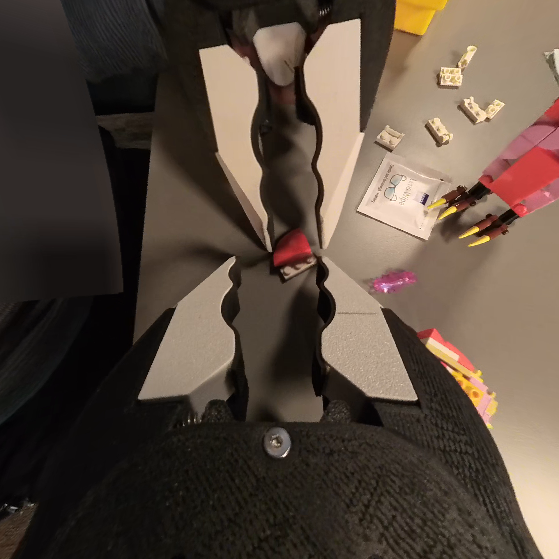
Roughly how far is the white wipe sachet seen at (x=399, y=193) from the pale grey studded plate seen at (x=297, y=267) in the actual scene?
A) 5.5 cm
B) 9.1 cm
B
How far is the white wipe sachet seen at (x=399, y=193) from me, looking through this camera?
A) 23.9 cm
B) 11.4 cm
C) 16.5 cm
C
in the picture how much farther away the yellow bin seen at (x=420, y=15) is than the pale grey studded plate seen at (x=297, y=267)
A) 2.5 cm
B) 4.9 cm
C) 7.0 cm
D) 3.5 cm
B
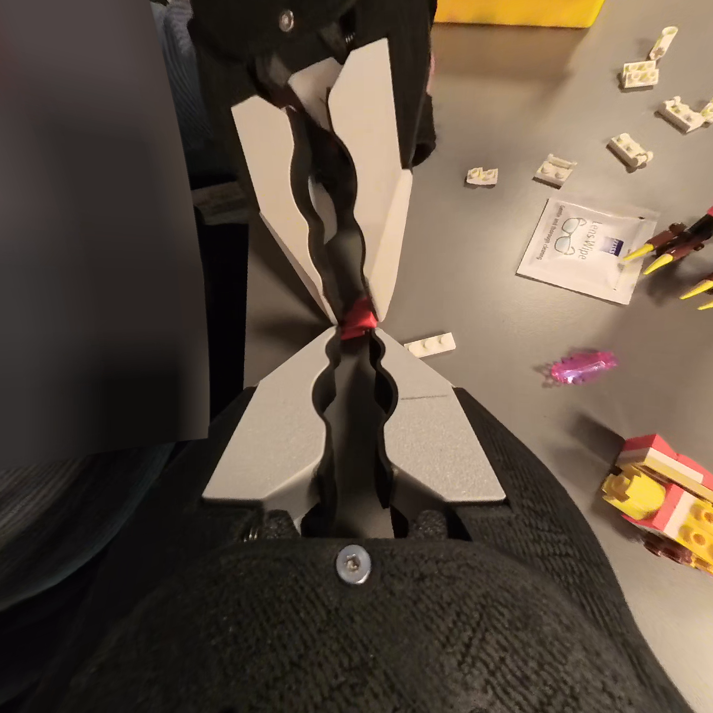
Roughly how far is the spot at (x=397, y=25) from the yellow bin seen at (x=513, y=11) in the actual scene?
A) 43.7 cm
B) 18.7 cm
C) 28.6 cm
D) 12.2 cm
B
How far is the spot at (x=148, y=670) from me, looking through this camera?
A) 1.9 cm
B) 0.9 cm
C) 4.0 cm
C
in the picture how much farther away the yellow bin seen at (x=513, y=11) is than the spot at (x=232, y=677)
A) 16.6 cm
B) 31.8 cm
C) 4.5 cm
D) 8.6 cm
A
